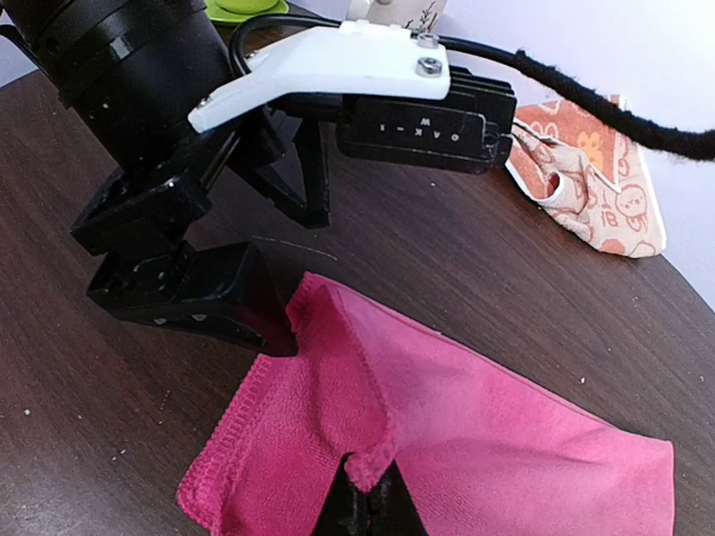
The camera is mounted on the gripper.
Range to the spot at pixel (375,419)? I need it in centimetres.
Depth: 16.3 centimetres.
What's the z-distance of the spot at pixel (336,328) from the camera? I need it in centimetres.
I'd say 19.1 centimetres.
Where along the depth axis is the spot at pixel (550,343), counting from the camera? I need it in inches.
Close to 9.9 inches.
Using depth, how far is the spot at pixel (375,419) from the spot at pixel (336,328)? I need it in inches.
That's roughly 2.0 inches.
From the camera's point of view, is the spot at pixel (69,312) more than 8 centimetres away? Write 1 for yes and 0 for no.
1
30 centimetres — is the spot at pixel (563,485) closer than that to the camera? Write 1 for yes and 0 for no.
1
